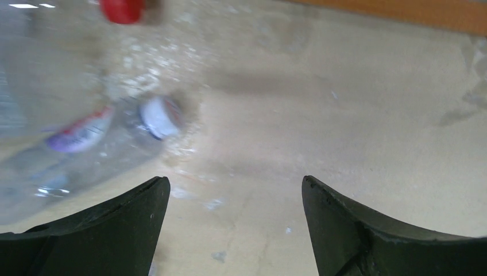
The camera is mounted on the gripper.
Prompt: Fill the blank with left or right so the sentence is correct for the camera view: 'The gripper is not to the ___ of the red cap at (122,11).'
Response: Left.

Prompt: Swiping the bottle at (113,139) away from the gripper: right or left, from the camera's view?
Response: Left.

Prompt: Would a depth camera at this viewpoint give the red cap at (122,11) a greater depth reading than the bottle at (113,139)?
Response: No.

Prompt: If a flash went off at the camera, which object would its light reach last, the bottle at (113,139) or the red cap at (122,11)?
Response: The bottle.

